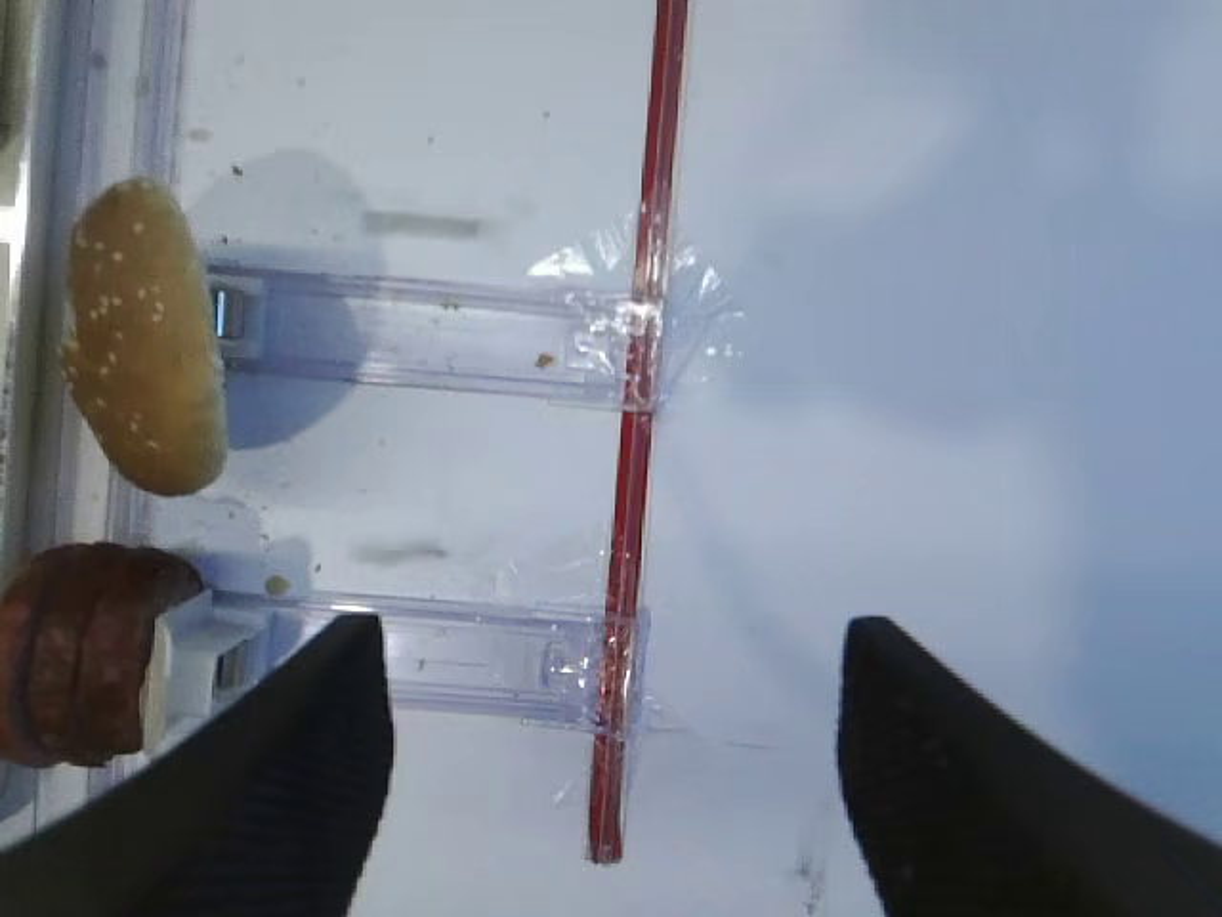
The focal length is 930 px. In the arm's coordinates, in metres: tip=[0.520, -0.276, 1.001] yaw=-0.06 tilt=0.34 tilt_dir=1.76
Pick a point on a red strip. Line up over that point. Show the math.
Red strip: at (652, 272)
Spot straight below the gripper: (660, 500)
Offset right in the image ≈ -0.004 m
Offset up in the image ≈ 0.077 m
Image right, in the arm's axes = (cos(yaw), sin(yaw)) = (cos(-0.06), sin(-0.06)) = (0.998, -0.060)
Image up, in the arm's axes = (-sin(yaw), cos(yaw)) = (0.060, 0.998)
Move = offset right × image right + offset up × image up = -0.004 × (0.998, -0.060) + 0.077 × (0.060, 0.998) = (0.001, 0.077) m
Target = tip + move = (0.520, -0.276) + (0.001, 0.077) = (0.521, -0.199) m
Length of the move = √(0.001² + 0.077²) = 0.077 m
Lined up to begin with (within 0.02 m)? 0.077 ≥ 0.02, so no
